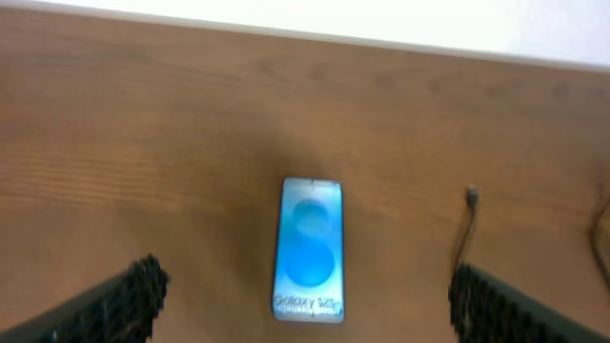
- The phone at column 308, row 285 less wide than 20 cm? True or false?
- true
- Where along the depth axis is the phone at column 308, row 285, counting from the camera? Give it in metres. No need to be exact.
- 0.33 m
